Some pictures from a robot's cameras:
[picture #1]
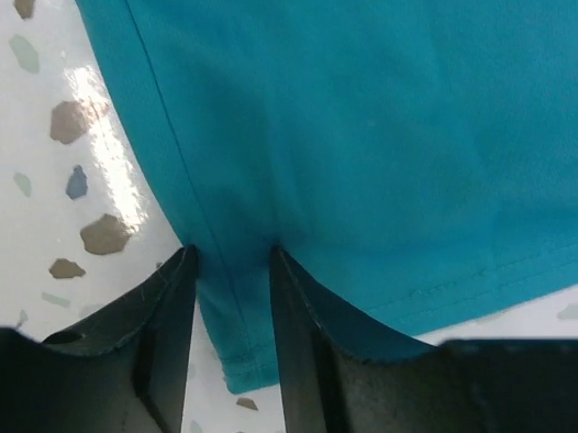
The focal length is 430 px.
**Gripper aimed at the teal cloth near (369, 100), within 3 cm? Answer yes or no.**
no

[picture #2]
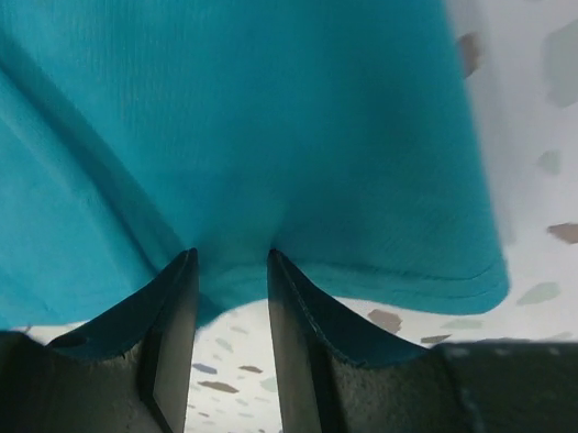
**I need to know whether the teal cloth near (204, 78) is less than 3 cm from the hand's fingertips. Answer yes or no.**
no

